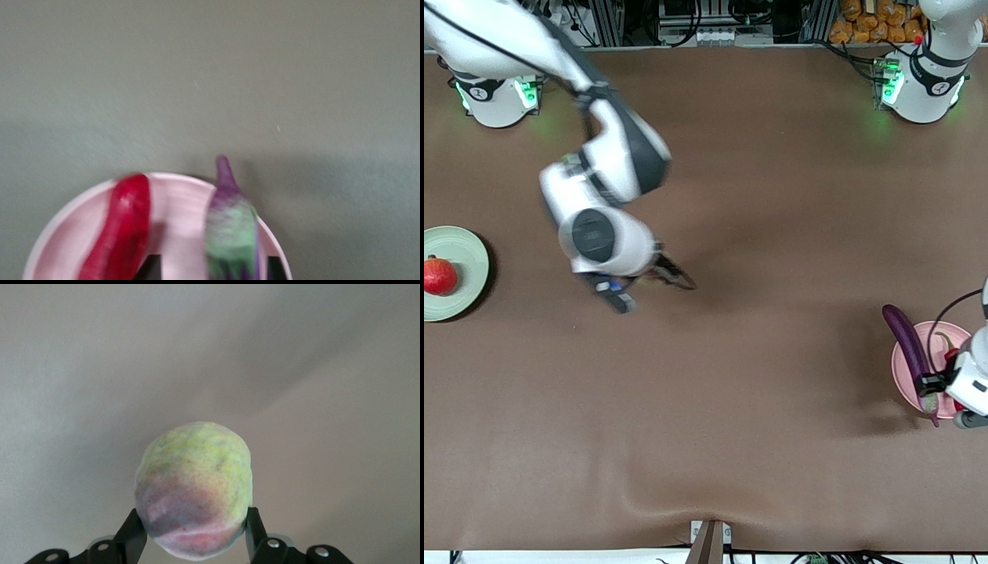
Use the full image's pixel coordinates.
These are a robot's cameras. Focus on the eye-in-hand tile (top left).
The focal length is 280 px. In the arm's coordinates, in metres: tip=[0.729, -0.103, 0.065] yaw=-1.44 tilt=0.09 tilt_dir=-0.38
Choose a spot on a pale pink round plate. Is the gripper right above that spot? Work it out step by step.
Pale pink round plate: pixel (179, 228)
Where the gripper would land: (213, 279)
Error right in the image: about -0.028 m
Error up in the image: about 0.019 m
Image right, in the arm's axes = (cos(yaw), sin(yaw)) = (cos(-1.44), sin(-1.44)) = (0.130, -0.991)
Image up, in the arm's axes = (-sin(yaw), cos(yaw)) = (0.991, 0.130)
Move = error right * image right + error up * image up = -0.028 * (0.130, -0.991) + 0.019 * (0.991, 0.130) = (0.015, 0.030) m
New position = tip + move = (0.729, -0.103) + (0.015, 0.030) = (0.744, -0.073) m
Length of the move = sqrt(0.015^2 + 0.030^2) = 0.034 m
Lined up (within 0.02 m)? 0.034 >= 0.02, so no
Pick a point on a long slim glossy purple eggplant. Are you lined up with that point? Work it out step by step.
Long slim glossy purple eggplant: pixel (230, 265)
Where the gripper would land: (213, 279)
Error right in the image: about 0.010 m
Error up in the image: about 0.016 m
Image right, in the arm's axes = (cos(yaw), sin(yaw)) = (cos(-1.44), sin(-1.44)) = (0.130, -0.991)
Image up, in the arm's axes = (-sin(yaw), cos(yaw)) = (0.991, 0.130)
Move = error right * image right + error up * image up = 0.010 * (0.130, -0.991) + 0.016 * (0.991, 0.130) = (0.017, -0.008) m
New position = tip + move = (0.729, -0.103) + (0.017, -0.008) = (0.746, -0.111) m
Length of the move = sqrt(0.017^2 + (-0.008)^2) = 0.019 m
Lined up (within 0.02 m)? 0.019 < 0.02, so yes
